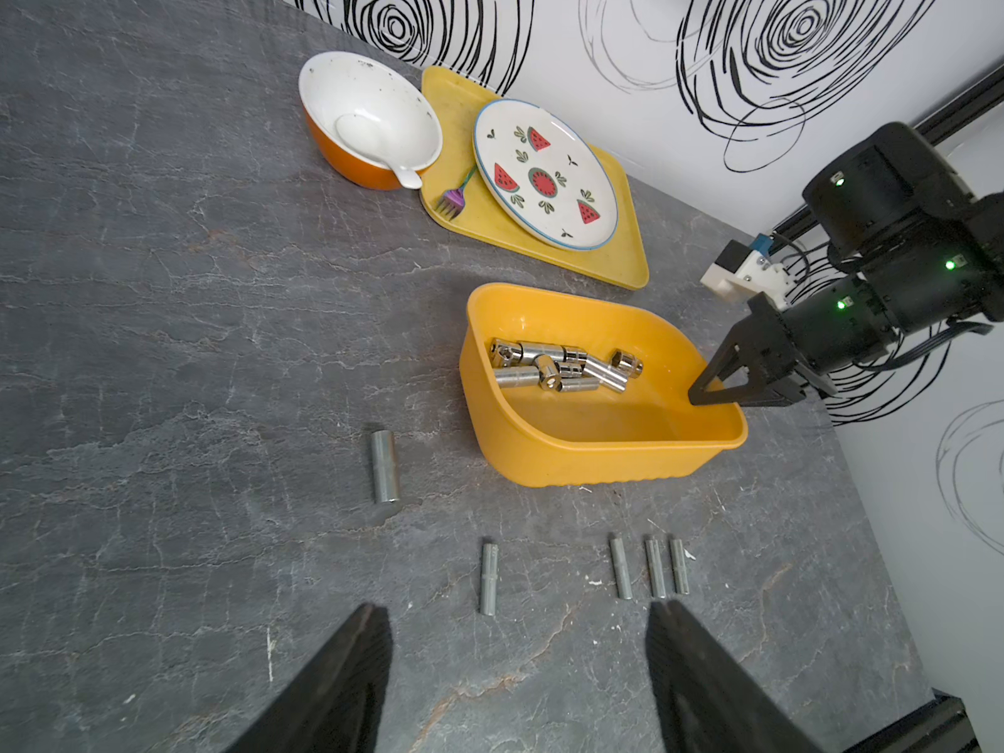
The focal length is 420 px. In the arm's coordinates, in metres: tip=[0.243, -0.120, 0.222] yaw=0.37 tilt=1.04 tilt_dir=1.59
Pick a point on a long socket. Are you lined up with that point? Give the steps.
Long socket: at (490, 553)
Going straight down, the gripper lands at: (342, 615)
Error right in the picture ~ 0.097 m
Error up in the picture ~ 0.038 m
Picture right, in the arm's axes = (cos(yaw), sin(yaw)) = (cos(0.37), sin(0.37)) = (0.932, 0.362)
Picture up, in the arm's axes = (-sin(yaw), cos(yaw)) = (-0.362, 0.932)
Move = error right * picture right + error up * picture up = 0.097 * (0.932, 0.362) + 0.038 * (-0.362, 0.932) = (0.077, 0.071) m
Target = tip + move = (0.243, -0.120) + (0.077, 0.071) = (0.320, -0.049) m
Distance to move = sqrt(0.077**2 + 0.071**2) = 0.105 m
Lined up (within 0.02 m)? 0.105 >= 0.02, so no
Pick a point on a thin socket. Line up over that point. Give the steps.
Thin socket: at (381, 440)
Going straight down, the gripper lands at: (342, 615)
Error right in the picture ~ 0.006 m
Error up in the picture ~ 0.104 m
Picture right, in the arm's axes = (cos(yaw), sin(yaw)) = (cos(0.37), sin(0.37)) = (0.932, 0.362)
Picture up, in the arm's axes = (-sin(yaw), cos(yaw)) = (-0.362, 0.932)
Move = error right * picture right + error up * picture up = 0.006 * (0.932, 0.362) + 0.104 * (-0.362, 0.932) = (-0.032, 0.099) m
Target = tip + move = (0.243, -0.120) + (-0.032, 0.099) = (0.211, -0.021) m
Distance to move = sqrt((-0.032)**2 + 0.099**2) = 0.104 m
Lined up to begin with (within 0.02 m)? 0.104 >= 0.02, so no
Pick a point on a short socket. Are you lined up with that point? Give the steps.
Short socket: at (548, 372)
Going straight down, the gripper lands at: (342, 615)
Error right in the picture ~ 0.144 m
Error up in the picture ~ 0.186 m
Picture right, in the arm's axes = (cos(yaw), sin(yaw)) = (cos(0.37), sin(0.37)) = (0.932, 0.362)
Picture up, in the arm's axes = (-sin(yaw), cos(yaw)) = (-0.362, 0.932)
Move = error right * picture right + error up * picture up = 0.144 * (0.932, 0.362) + 0.186 * (-0.362, 0.932) = (0.067, 0.225) m
Target = tip + move = (0.243, -0.120) + (0.067, 0.225) = (0.310, 0.105) m
Distance to move = sqrt(0.067**2 + 0.225**2) = 0.235 m
Lined up (within 0.02 m)? 0.235 >= 0.02, so no
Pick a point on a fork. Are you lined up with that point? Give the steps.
Fork: at (452, 202)
Going straight down, the gripper lands at: (342, 615)
Error right in the picture ~ 0.042 m
Error up in the picture ~ 0.353 m
Picture right, in the arm's axes = (cos(yaw), sin(yaw)) = (cos(0.37), sin(0.37)) = (0.932, 0.362)
Picture up, in the arm's axes = (-sin(yaw), cos(yaw)) = (-0.362, 0.932)
Move = error right * picture right + error up * picture up = 0.042 * (0.932, 0.362) + 0.353 * (-0.362, 0.932) = (-0.089, 0.344) m
Target = tip + move = (0.243, -0.120) + (-0.089, 0.344) = (0.154, 0.224) m
Distance to move = sqrt((-0.089)**2 + 0.344**2) = 0.355 m
Lined up (within 0.02 m)? 0.355 >= 0.02, so no
